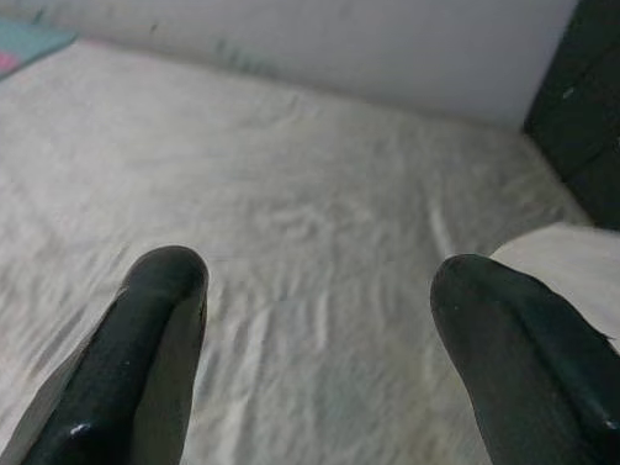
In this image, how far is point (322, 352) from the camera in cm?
58.6

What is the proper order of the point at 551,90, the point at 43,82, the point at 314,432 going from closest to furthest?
the point at 314,432 → the point at 43,82 → the point at 551,90

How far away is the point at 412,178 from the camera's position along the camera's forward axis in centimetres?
101.6

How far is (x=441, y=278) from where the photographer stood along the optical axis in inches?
4.27

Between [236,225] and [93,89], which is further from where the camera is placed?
[93,89]

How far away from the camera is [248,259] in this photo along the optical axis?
699 millimetres

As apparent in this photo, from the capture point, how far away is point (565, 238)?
65.7cm

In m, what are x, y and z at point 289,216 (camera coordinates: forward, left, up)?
(0.812, 0.034, 0.026)

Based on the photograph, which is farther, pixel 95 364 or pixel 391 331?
pixel 391 331

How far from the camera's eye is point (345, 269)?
726 mm

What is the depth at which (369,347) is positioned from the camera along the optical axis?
60.8cm

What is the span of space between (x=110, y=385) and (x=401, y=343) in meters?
0.595

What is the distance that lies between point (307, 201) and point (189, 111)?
39.4 centimetres

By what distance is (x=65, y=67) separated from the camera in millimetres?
1158

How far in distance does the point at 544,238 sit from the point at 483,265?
63.5cm

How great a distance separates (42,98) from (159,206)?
1.498 feet

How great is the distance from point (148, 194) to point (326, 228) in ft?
0.937

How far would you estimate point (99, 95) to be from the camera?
3.474ft

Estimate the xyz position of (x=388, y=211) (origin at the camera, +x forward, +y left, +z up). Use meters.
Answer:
(0.892, -0.138, 0.036)

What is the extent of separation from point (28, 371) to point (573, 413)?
1.751 ft

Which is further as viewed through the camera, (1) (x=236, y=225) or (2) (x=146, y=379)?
(1) (x=236, y=225)

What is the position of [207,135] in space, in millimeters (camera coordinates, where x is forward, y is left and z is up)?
(998, 203, 193)

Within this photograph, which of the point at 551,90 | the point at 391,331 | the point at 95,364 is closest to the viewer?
the point at 95,364
